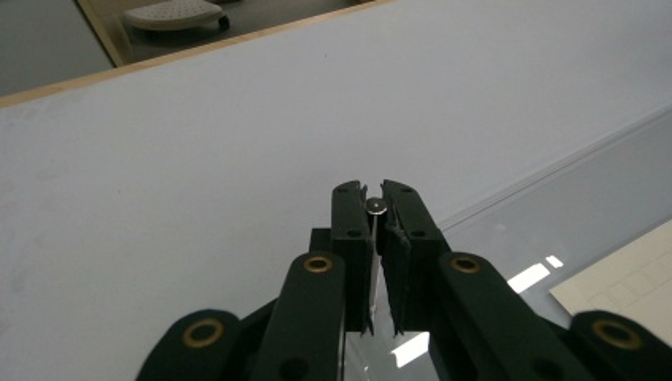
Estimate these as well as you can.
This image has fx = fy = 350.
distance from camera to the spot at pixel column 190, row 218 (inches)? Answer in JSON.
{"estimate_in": 7.0}
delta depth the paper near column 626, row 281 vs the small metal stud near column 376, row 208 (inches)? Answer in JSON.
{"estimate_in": 1.9}
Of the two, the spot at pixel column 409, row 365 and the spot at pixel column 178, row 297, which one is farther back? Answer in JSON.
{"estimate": "spot at pixel column 178, row 297"}
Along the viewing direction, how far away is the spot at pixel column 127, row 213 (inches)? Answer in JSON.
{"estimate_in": 7.1}
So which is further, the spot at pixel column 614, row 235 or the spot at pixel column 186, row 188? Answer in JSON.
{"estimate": "spot at pixel column 186, row 188"}
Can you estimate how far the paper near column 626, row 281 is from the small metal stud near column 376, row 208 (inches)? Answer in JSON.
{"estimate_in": 5.0}
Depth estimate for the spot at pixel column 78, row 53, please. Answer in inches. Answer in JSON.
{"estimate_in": 42.0}
